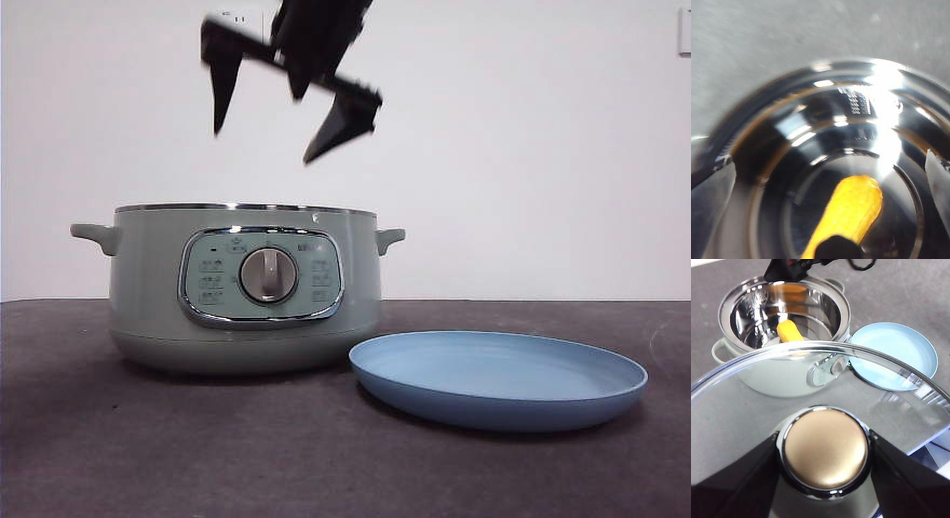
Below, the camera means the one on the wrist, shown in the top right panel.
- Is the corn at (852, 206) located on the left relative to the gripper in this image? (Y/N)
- N
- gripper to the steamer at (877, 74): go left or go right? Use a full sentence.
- Measured against the claw, the steamer at (877, 74) lies right.
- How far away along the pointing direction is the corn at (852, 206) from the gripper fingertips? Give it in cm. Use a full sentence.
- Looking down the gripper's axis, the fingertips are behind the corn at (852, 206) by 6.8cm.
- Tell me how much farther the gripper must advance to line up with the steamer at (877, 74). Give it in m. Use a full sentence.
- For the fingertips to be even with the steamer at (877, 74), the arm must advance 0.102m.
